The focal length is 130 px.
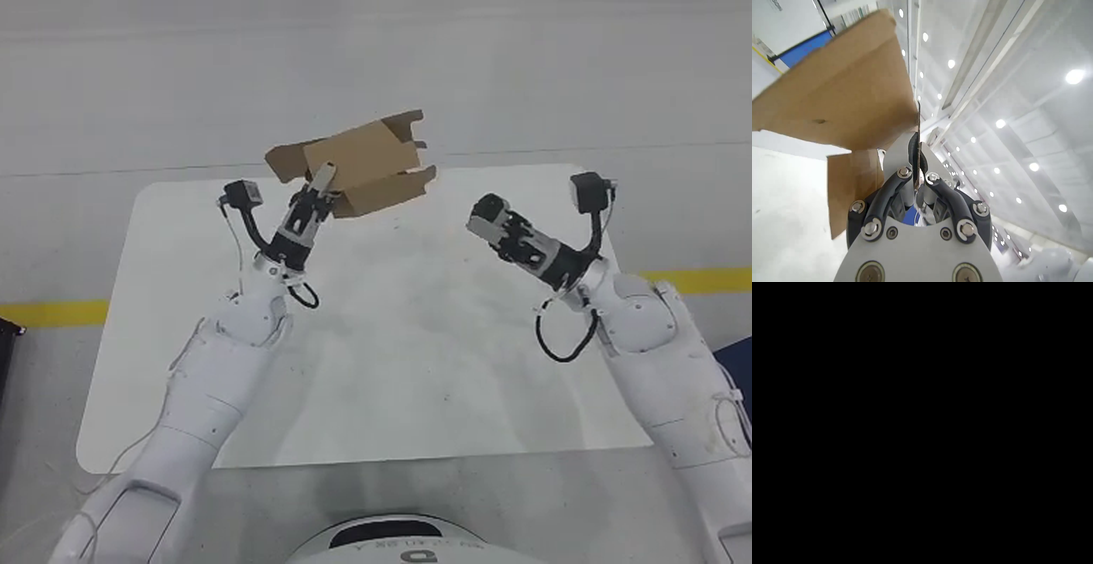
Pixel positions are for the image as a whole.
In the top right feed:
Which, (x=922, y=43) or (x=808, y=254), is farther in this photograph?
(x=922, y=43)

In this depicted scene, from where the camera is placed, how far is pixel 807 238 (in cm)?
25.0

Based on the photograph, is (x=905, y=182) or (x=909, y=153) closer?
(x=905, y=182)

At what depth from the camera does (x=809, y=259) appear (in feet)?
0.734

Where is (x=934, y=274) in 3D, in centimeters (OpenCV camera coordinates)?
(0.6, 5.1, 4.7)

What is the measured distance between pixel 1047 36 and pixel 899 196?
146.56 inches

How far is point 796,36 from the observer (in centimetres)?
175.4

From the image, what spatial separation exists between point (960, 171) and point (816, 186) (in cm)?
739.8

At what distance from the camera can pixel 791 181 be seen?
0.300 metres

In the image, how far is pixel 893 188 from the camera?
7.8 centimetres

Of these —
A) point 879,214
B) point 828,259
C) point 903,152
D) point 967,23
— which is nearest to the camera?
point 879,214

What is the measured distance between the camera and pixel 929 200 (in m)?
0.090

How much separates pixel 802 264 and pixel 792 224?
8.1 cm

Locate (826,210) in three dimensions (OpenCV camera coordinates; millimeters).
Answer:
(-264, 191, 352)

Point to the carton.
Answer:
(840, 91)

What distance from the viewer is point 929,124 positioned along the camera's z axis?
6731mm

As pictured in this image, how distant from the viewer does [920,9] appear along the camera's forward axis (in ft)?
10.924

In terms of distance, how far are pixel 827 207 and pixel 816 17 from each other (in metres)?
2.845
